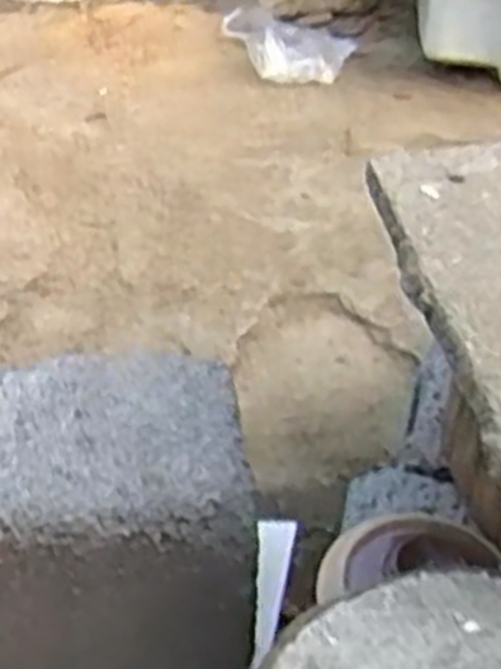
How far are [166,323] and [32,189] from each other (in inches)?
13.82

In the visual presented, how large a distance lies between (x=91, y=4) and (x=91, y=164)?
592mm

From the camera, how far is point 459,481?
725 mm

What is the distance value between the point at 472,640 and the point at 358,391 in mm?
628

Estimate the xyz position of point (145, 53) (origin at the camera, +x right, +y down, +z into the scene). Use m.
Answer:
(-0.189, -0.505, 1.731)

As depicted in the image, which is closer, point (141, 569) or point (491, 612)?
point (491, 612)

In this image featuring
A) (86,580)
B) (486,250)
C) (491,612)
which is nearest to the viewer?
(491,612)

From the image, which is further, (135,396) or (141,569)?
(135,396)

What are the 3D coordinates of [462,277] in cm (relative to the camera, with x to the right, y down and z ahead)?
(12.0, -3.4, 58.4)

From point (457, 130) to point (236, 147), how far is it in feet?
1.20

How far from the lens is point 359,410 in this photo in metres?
1.08

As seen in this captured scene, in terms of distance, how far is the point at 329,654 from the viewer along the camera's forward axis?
46.6 cm

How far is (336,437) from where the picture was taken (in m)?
1.05

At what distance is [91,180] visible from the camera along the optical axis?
4.686ft

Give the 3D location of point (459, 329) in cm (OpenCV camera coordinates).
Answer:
(11.1, -0.4, 54.6)

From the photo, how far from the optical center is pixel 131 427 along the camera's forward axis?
74.1 centimetres

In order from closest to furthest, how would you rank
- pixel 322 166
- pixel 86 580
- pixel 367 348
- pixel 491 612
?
pixel 491 612 → pixel 86 580 → pixel 367 348 → pixel 322 166

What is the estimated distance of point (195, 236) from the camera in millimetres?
1316

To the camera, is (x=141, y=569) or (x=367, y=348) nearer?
(x=141, y=569)

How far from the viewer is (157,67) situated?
67.22 inches

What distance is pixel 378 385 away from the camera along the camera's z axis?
1.12 metres

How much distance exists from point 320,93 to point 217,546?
1.09 meters

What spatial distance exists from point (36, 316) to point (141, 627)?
20.39 inches
